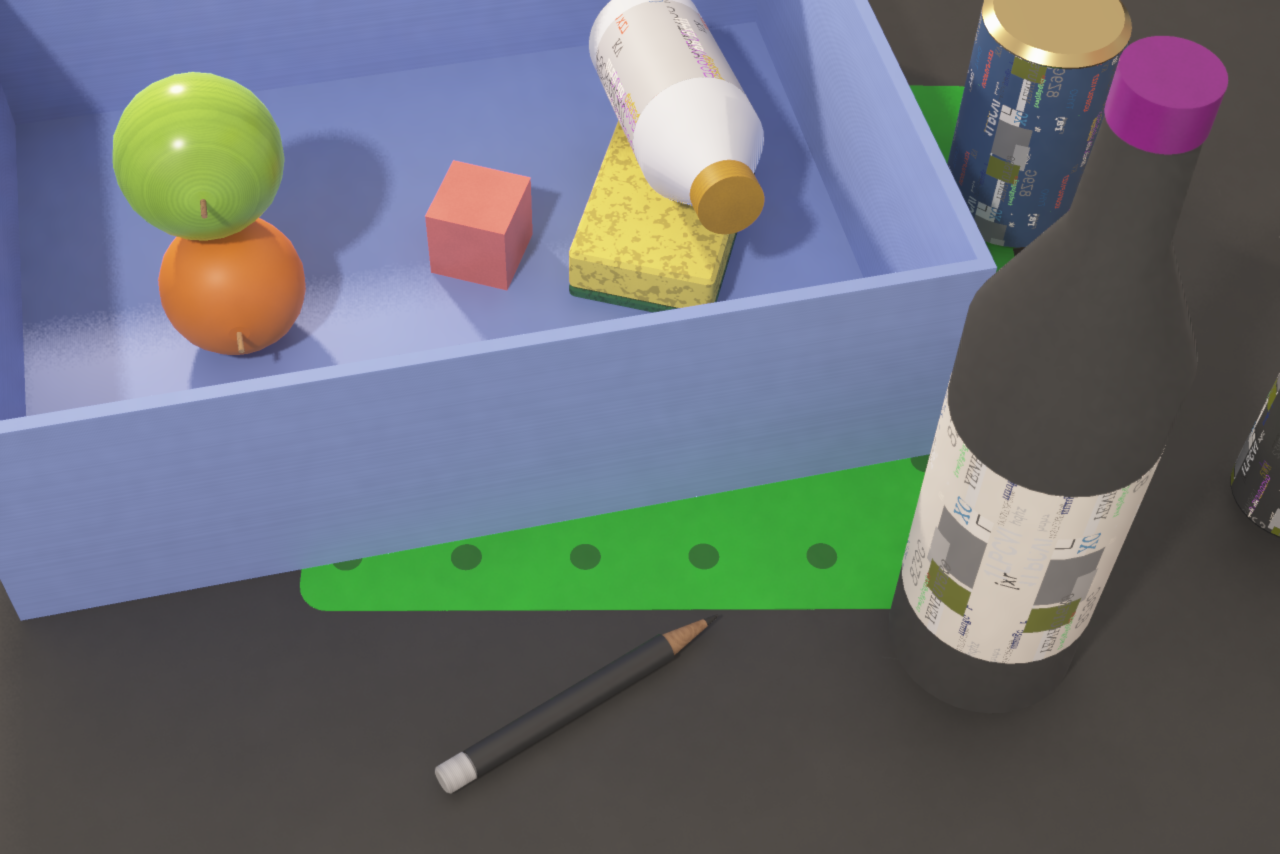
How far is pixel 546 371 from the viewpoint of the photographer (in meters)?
0.674

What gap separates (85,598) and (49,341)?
14.6cm

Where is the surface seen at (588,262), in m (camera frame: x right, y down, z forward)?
(-0.024, -0.075, 0.808)

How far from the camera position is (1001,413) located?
1.870ft

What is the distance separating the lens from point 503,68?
0.925 m

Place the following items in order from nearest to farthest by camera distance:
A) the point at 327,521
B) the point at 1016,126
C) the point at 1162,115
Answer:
the point at 1162,115
the point at 327,521
the point at 1016,126

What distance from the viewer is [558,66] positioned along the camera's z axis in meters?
0.927

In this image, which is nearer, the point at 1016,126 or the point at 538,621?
the point at 538,621

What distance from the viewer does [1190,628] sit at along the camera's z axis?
2.401 feet

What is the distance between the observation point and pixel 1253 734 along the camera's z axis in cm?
70.3

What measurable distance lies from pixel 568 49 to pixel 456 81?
6.3 cm

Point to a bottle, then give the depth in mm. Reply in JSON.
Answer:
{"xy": [681, 109], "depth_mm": 772}

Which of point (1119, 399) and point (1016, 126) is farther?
point (1016, 126)

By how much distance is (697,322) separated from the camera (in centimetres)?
67.2

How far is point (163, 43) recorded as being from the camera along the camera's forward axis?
0.873 m

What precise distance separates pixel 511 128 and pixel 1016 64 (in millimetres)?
262

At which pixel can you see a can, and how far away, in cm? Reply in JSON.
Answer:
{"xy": [1033, 110], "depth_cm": 78.5}

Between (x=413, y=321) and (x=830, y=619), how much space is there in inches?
9.48

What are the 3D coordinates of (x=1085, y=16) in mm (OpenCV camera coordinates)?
(196, -181, 778)
